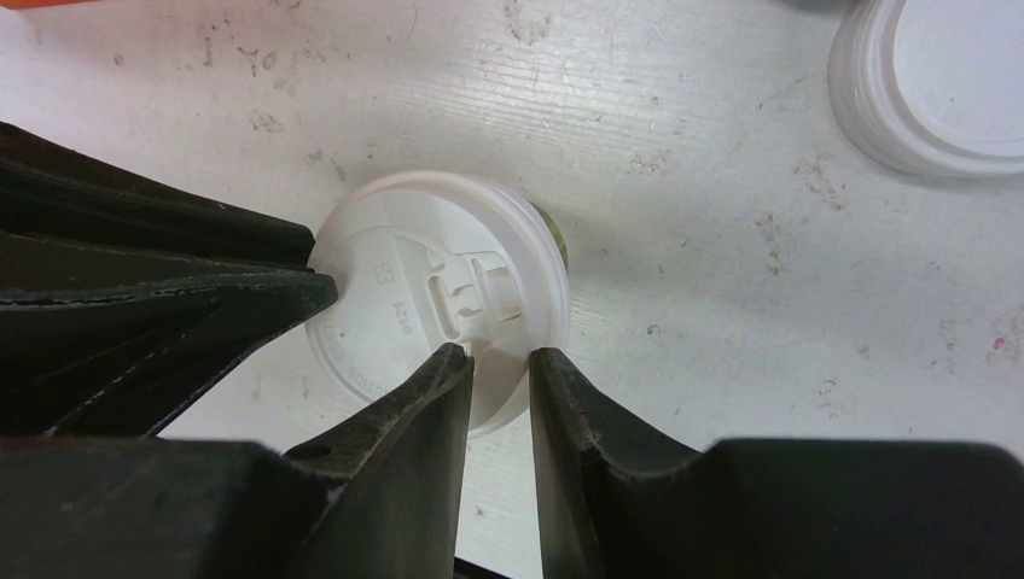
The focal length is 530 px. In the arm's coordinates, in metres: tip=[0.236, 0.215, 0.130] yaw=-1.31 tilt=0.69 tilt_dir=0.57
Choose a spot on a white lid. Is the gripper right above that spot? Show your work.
White lid: at (435, 247)
Spot straight below the gripper: (497, 352)
Gap right in the image: about -0.018 m
Gap up in the image: about 0.029 m
Image right, in the arm's axes = (cos(yaw), sin(yaw)) = (cos(-1.31), sin(-1.31)) = (0.258, -0.966)
Image up, in the arm's axes = (-sin(yaw), cos(yaw)) = (0.966, 0.258)
Move = gap right * image right + gap up * image up = -0.018 * (0.258, -0.966) + 0.029 * (0.966, 0.258) = (0.023, 0.025) m
Goal = tip + move = (0.236, 0.215) + (0.023, 0.025) = (0.259, 0.240) m
Length of the move = sqrt(0.023^2 + 0.025^2) = 0.034 m
Lined up (within 0.02 m)? 0.034 >= 0.02, so no
